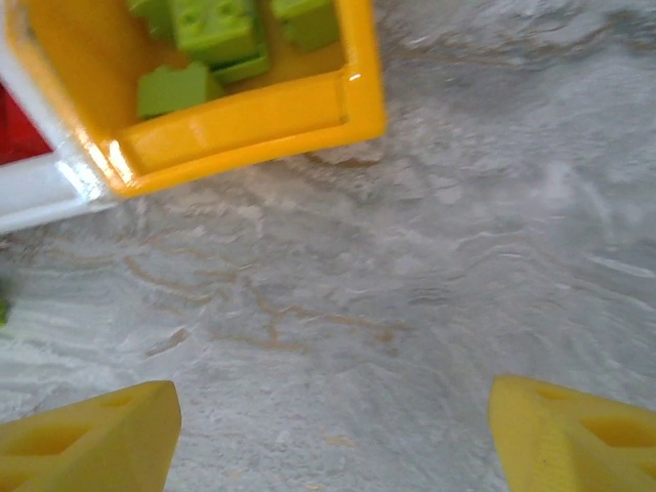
Which is at a greater distance from the camera, the orange-yellow bin @ column 257, row 117 or the spot at pixel column 262, row 373? Return JSON.
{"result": "spot at pixel column 262, row 373"}
How far is the orange-yellow bin @ column 257, row 117 located from the spot at pixel column 453, row 435, in inches? Round it. Return JSON.
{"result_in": 6}
In this picture, how far from the camera is the spot at pixel column 453, row 435, in inches? Round it. Return JSON.
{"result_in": 6}
Estimate depth: the spot at pixel column 395, row 174. Use inches. Round it. Return JSON.
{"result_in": 7}
In this picture, how far from the camera is the spot at pixel column 278, row 350, in inches? Round it. Return JSON.
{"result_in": 7}
Next, the distance between the spot at pixel column 449, row 340 and the spot at pixel column 370, row 443. Use inches. Round it. Return JSON.
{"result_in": 2}
